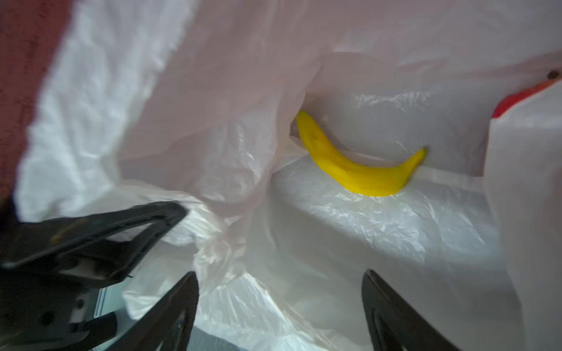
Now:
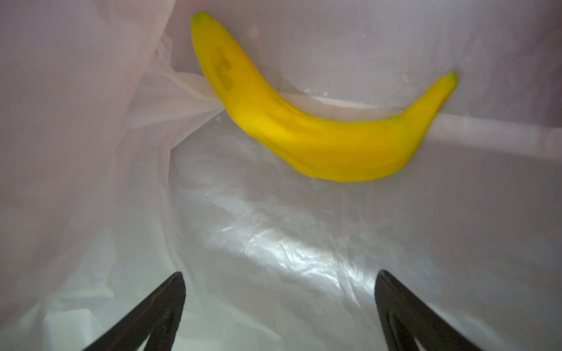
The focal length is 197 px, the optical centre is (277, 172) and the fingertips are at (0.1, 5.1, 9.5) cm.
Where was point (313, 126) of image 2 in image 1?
[356, 168]
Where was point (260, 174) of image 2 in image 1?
[324, 190]
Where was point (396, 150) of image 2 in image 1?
[396, 182]
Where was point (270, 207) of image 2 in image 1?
[328, 209]
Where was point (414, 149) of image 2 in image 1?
[404, 183]
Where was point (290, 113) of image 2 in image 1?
[344, 161]
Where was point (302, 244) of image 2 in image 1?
[345, 232]
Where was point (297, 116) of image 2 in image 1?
[347, 163]
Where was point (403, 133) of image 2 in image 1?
[400, 174]
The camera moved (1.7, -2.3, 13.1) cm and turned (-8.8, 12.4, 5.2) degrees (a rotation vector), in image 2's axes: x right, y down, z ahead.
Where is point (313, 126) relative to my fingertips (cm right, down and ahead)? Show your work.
Match in image 1: (356, 168)
Lens distortion: small
Corrected for the turn = (356, 168) rotated by (8.8, -12.4, -5.2) degrees = (309, 133)
Disparity in y = 133 − 126 = 7 px, too small to triangulate
Depth ≈ 11.1 cm
Right of the camera ≈ 2.0 cm
Down from the camera ≈ -2.4 cm
Offset = (right, down, depth) − fingertips = (2.0, -2.4, 11.1) − (0.1, 5.1, 9.5) = (1.9, -7.5, 1.6) cm
Between the fingers? no
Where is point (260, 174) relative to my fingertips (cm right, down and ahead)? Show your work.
Match in image 1: (324, 190)
Lens distortion: small
Corrected for the turn = (324, 190) rotated by (8.8, -12.4, -5.2) degrees = (280, 157)
Disparity in x = 280 − 260 = 20 px
Pixels from centre = 280 − 277 = 3 px
Depth = (focal length × move right − pixels from centre × move ahead) / disparity = (197 × 1.7 − 3 × 13.1) / 20 = (334.9 − 39.3) / 20 = 295.6 / 20 = 14.8 cm
Right of the camera = (x − centre x) × depth / focal length = (260 − 277) × 14.8 / 197 = -1.3 cm
Down from the camera = (y − centre y) × depth / focal length = (174 − 172) × 14.8 / 197 = 0.2 cm
Offset = (right, down, depth) − fingertips = (-1.3, 0.2, 14.8) − (0.1, 5.1, 9.5) = (-1.4, -4.9, 5.3) cm
Between the fingers? no
